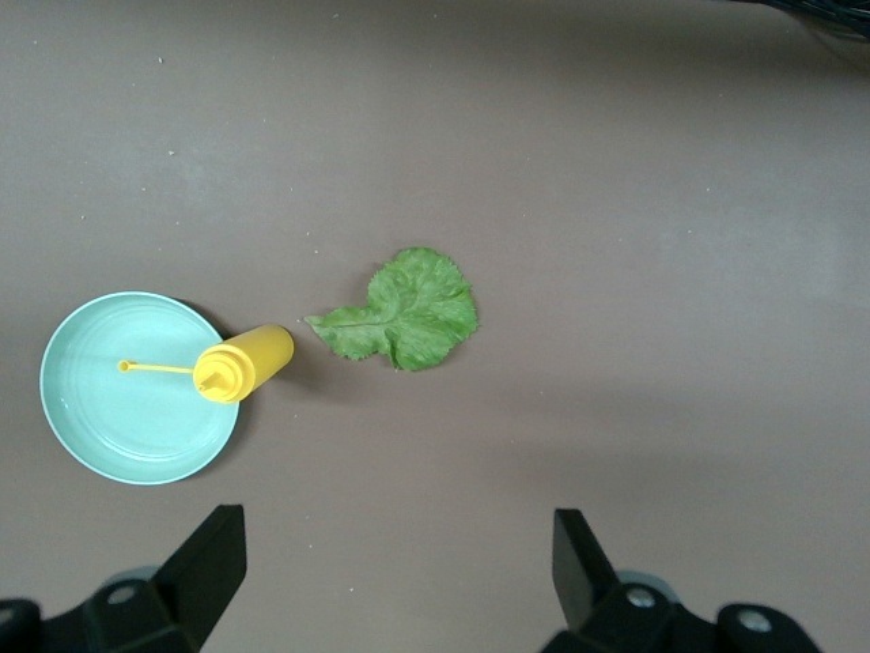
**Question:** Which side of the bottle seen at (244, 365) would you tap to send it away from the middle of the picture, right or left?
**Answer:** Right.

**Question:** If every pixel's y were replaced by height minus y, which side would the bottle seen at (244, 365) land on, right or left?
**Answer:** Left.

